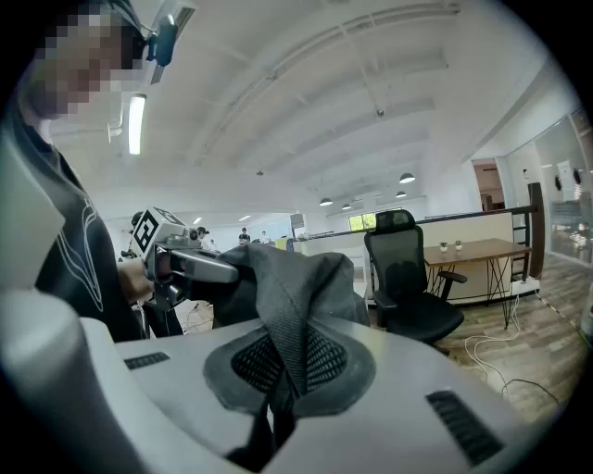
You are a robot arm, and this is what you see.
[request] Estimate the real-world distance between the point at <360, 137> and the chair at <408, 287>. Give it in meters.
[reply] About 4.12 meters.
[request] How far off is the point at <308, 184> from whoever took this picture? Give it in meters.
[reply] About 5.60 meters.
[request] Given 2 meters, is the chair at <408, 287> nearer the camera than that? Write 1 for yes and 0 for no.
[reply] 1
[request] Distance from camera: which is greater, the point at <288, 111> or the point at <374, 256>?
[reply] The point at <288, 111>.
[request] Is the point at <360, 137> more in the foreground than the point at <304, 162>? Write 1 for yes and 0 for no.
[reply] 1
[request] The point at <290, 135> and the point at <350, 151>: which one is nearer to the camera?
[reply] The point at <290, 135>.
